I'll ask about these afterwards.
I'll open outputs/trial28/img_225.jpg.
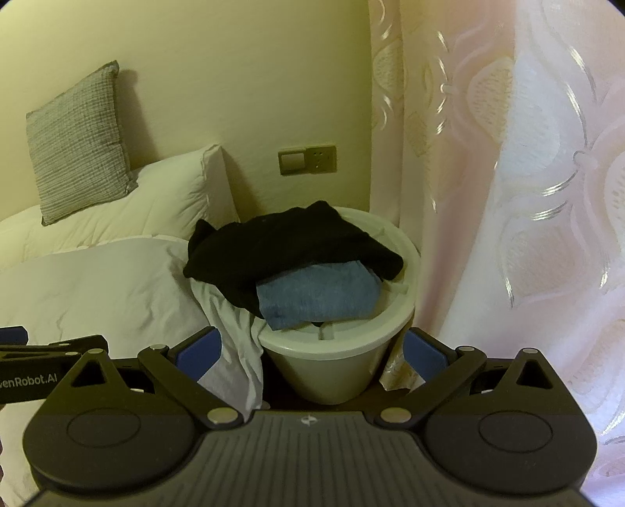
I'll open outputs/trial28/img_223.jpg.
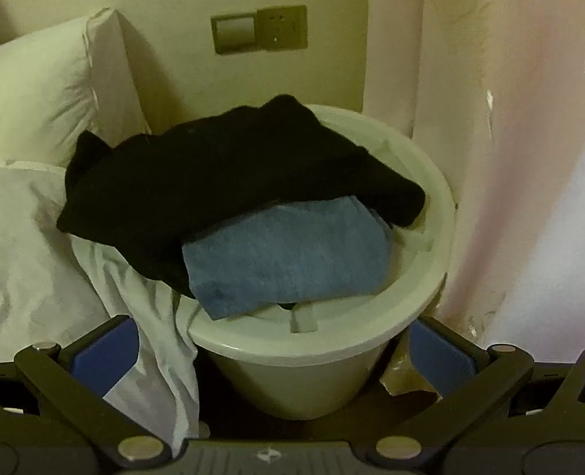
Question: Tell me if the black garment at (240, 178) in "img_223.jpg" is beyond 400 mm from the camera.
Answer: Yes.

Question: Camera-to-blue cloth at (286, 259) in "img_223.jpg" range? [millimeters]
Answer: 488 mm.

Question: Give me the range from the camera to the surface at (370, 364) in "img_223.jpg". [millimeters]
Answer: 782 mm.

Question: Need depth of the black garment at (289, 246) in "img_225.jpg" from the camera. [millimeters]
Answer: 610 mm.

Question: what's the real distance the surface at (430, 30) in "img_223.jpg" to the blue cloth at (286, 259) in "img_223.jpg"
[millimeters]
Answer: 356 mm.

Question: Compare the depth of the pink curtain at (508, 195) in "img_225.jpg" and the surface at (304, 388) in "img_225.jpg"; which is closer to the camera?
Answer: The pink curtain at (508, 195) in "img_225.jpg".

